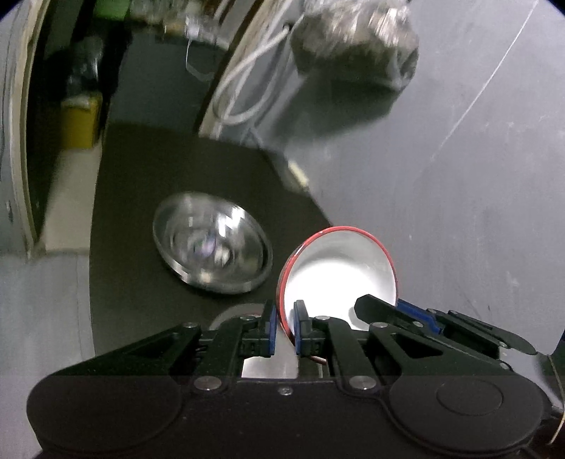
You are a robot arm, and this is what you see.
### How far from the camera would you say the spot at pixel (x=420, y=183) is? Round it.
44 cm.

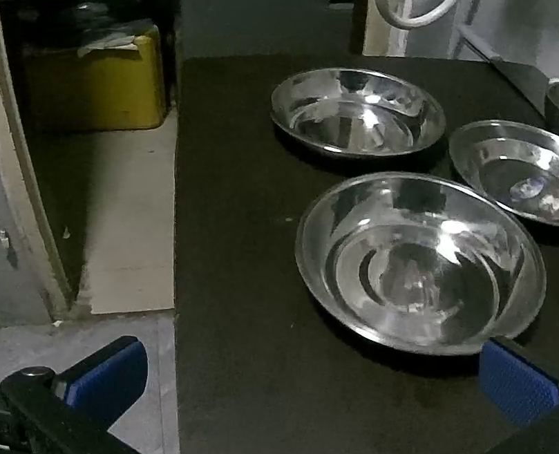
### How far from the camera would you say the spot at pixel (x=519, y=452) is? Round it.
6 cm.

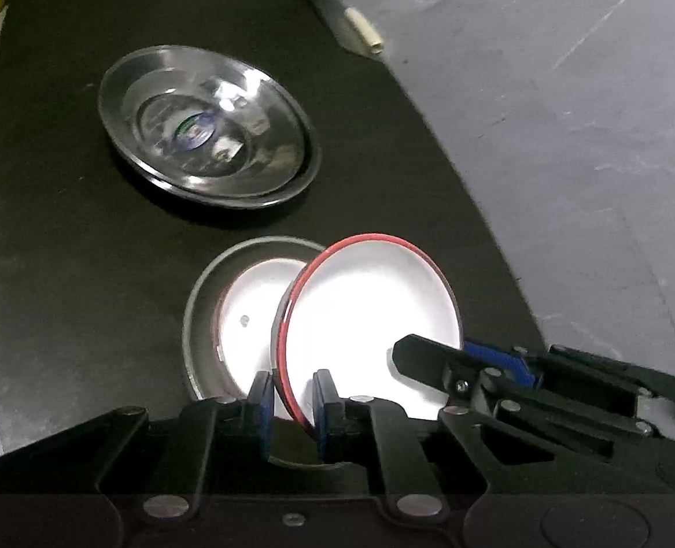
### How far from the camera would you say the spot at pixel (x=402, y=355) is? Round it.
18 cm.

